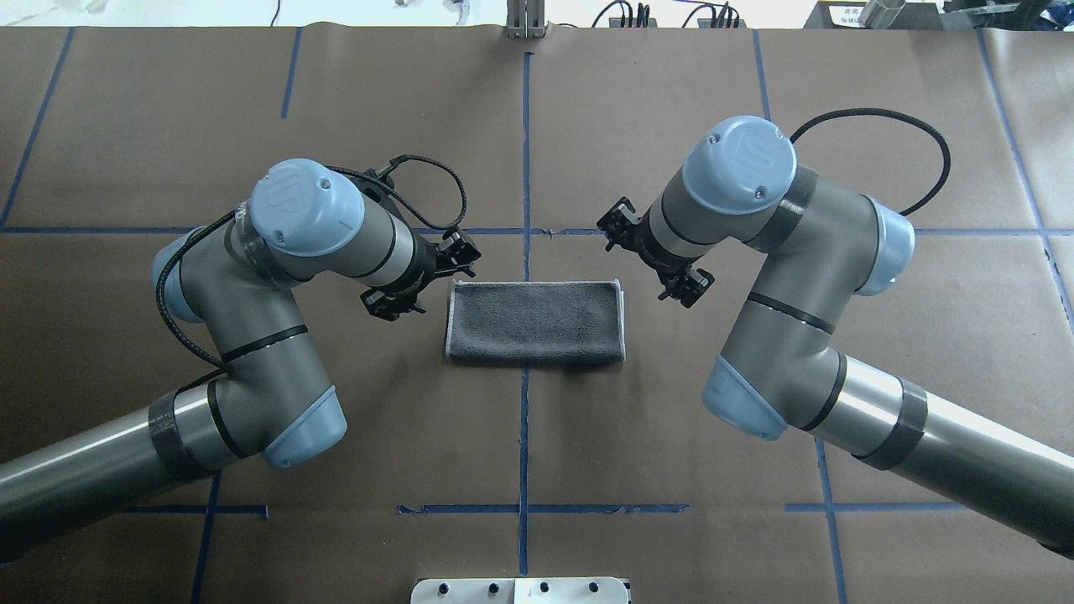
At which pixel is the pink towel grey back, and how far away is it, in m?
(507, 322), 0.835 m
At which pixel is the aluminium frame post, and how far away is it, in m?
(525, 18), 0.992 m
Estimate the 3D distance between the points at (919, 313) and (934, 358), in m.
0.070
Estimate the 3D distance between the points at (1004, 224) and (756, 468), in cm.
56.4
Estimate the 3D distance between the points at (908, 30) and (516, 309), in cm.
87.1
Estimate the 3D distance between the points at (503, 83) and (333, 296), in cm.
45.6
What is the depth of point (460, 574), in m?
0.723
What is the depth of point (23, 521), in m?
0.455
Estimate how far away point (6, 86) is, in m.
0.980
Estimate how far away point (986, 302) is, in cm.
86.0
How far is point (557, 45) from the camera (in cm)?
102.5
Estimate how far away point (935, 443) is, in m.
0.462
